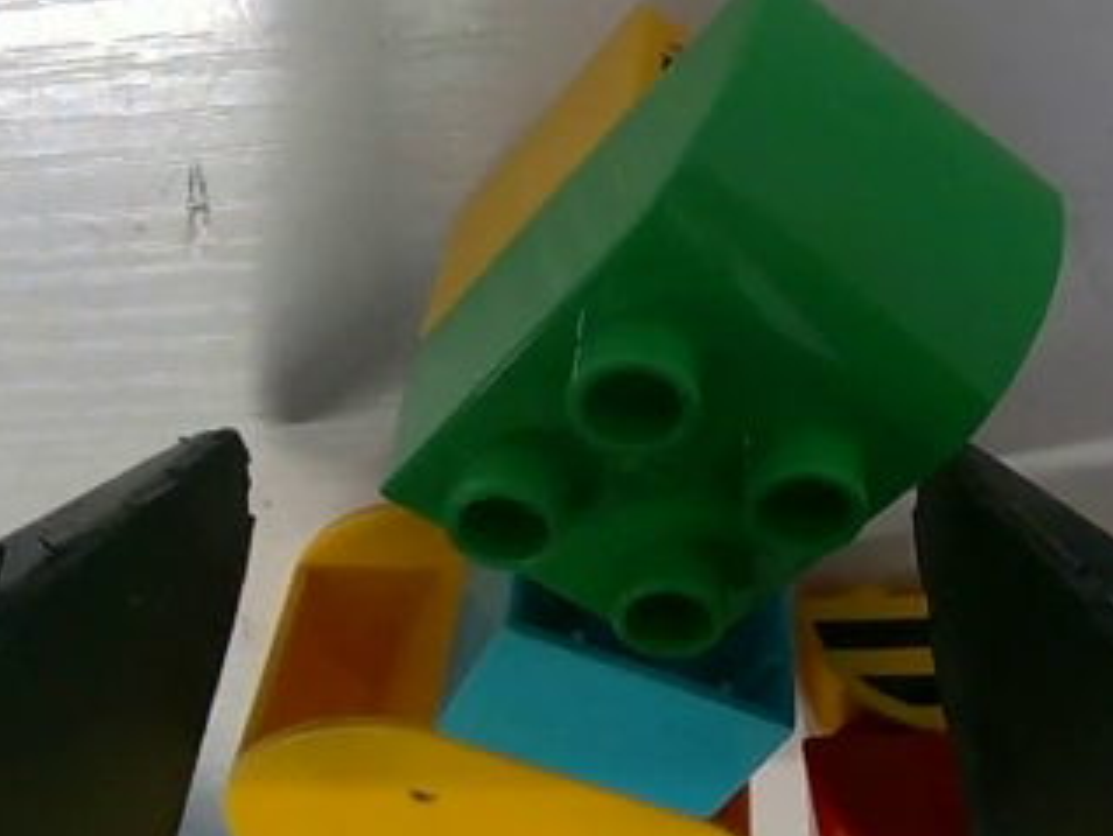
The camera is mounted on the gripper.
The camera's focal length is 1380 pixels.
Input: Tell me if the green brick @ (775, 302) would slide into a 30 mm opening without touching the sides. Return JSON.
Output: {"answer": false}
